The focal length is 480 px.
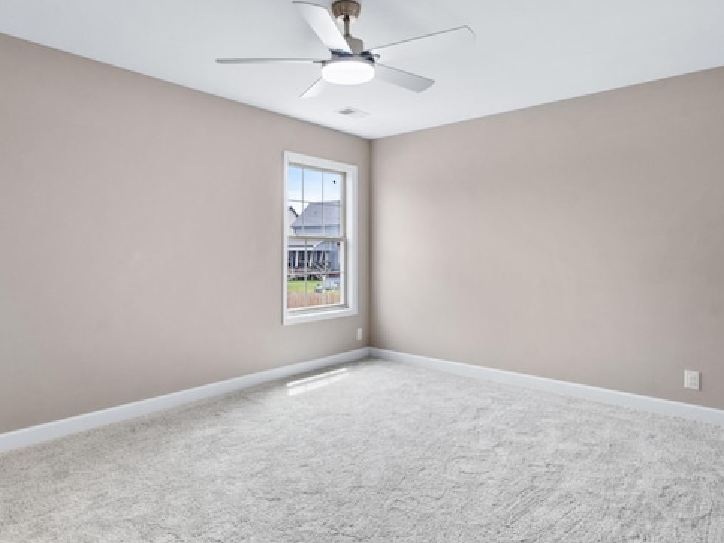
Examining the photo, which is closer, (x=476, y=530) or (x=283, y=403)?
(x=476, y=530)

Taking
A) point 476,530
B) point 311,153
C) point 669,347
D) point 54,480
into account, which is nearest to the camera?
point 476,530

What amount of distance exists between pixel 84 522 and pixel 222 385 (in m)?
1.98

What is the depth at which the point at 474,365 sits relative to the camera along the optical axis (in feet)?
16.0

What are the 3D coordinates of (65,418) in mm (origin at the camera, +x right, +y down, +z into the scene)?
(-2005, 985, 3275)

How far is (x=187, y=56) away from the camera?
3.25 metres

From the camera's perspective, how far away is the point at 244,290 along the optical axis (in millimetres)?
4412

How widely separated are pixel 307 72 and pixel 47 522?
10.3ft

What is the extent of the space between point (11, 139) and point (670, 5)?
12.9 ft

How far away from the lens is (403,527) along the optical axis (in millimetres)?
2270

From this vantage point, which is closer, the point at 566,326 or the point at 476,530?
the point at 476,530

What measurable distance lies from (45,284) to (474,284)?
3626 mm

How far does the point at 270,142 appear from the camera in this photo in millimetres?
4561

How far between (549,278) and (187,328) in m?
3.16

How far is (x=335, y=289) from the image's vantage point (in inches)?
217

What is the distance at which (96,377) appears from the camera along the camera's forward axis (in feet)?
11.3

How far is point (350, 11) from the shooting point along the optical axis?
8.34 feet

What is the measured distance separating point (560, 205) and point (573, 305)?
2.89 ft

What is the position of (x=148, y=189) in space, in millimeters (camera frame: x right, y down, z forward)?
(-1647, -638, 3685)

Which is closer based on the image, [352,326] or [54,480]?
[54,480]

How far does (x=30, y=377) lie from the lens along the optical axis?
3.11m

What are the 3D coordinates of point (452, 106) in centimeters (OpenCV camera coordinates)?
(83, -151, 439)

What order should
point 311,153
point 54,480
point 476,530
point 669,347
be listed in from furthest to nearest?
point 311,153, point 669,347, point 54,480, point 476,530
